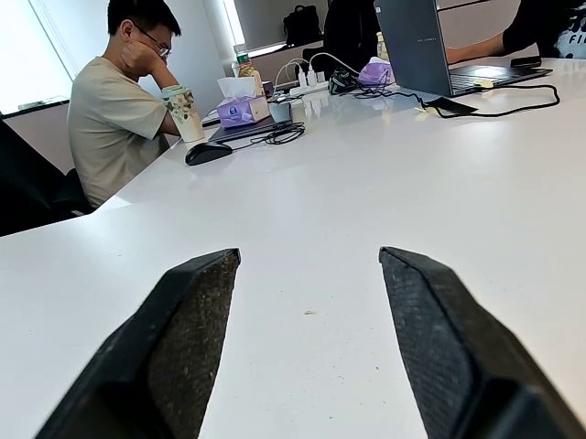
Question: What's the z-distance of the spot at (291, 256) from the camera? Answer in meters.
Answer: Its depth is about 0.28 m.

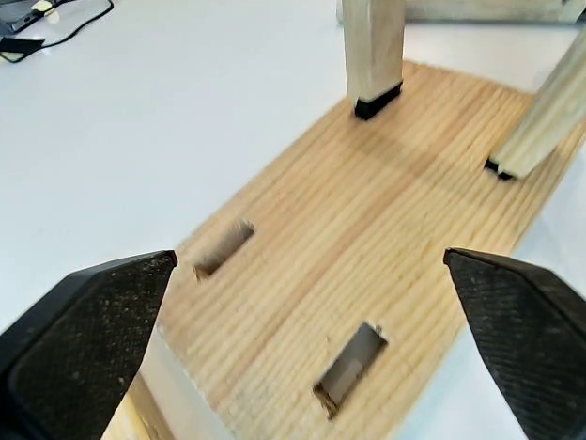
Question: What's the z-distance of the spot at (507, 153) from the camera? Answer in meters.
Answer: Its depth is about 0.15 m.

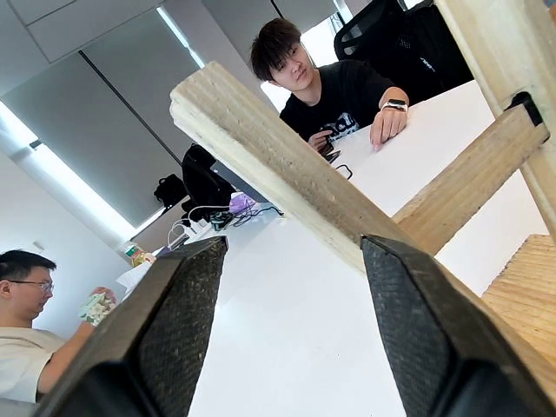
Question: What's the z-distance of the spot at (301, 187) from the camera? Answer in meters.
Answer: Its depth is about 0.10 m.

